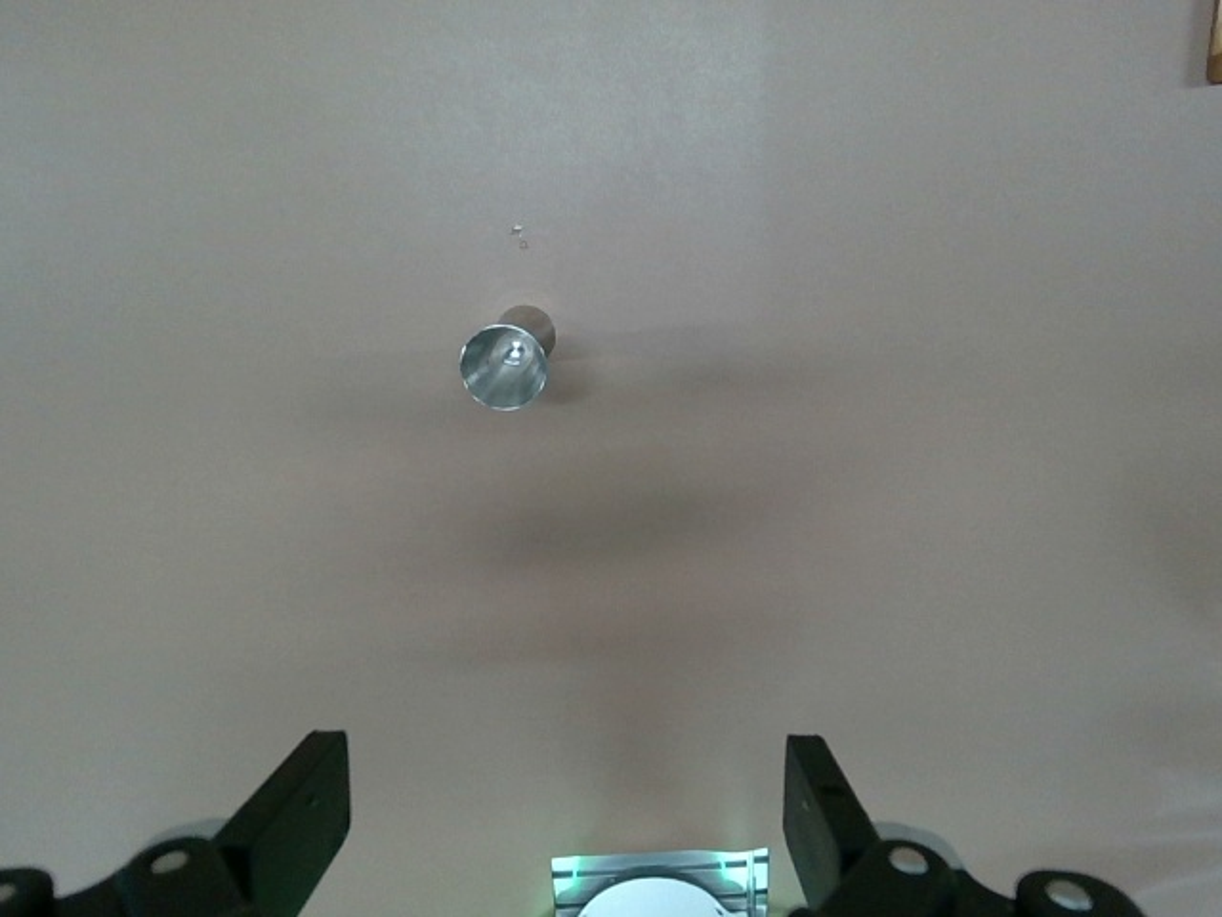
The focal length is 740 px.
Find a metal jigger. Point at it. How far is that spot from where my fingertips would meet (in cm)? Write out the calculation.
Where the fingertips would meet: at (571, 746), depth ≈ 16.4 cm
Metal jigger: at (503, 362), depth ≈ 40.8 cm
Ahead = object depth - fingertip depth = 40.8 - 16.4 = 24.4 cm
Right of the fingertips ≈ -5.3 cm
Down from the fingertips ≈ -12.0 cm
Straight-line distance = √(ahead² + right² + down²) = √(24.4² + (-5.3)² + (-12.0)²) = 27.7 cm
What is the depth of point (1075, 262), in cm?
50.0
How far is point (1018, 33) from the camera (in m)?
0.456
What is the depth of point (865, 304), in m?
0.508
